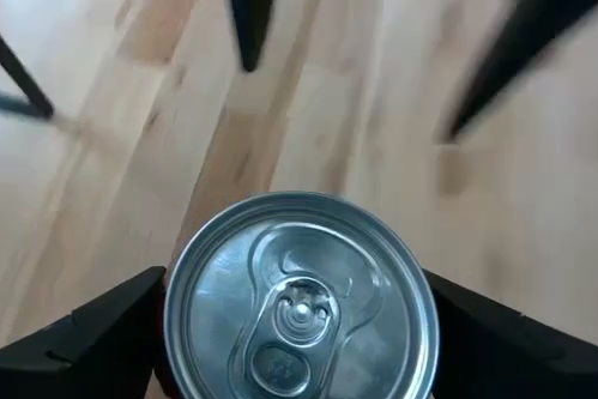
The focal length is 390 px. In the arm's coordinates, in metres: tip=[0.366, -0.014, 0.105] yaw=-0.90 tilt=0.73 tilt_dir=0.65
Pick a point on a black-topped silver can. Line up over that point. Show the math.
Black-topped silver can: pixel (302, 334)
Spot straight below the gripper: (286, 286)
Gap right in the picture ≈ 0.000 m
Gap up in the picture ≈ -0.015 m
Picture right, in the arm's axes = (cos(yaw), sin(yaw)) = (cos(-0.90), sin(-0.90)) = (0.622, -0.783)
Picture up, in the arm's axes = (-sin(yaw), cos(yaw)) = (0.783, 0.622)
Move = gap right × picture right + gap up × picture up = 0.000 × (0.622, -0.783) + (-0.015) × (0.783, 0.622) = (-0.012, -0.009) m
Target = tip + move = (0.366, -0.014) + (-0.012, -0.009) = (0.354, -0.023) m
Distance to move = √((-0.012)² + (-0.009)²) = 0.015 m
Lined up before the move (within 0.02 m)? 0.015 < 0.02, so yes
